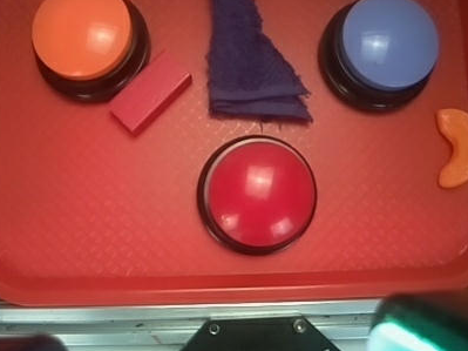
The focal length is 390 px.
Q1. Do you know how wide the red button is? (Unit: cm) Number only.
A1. 7.7

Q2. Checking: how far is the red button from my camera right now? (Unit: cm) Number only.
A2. 24.8

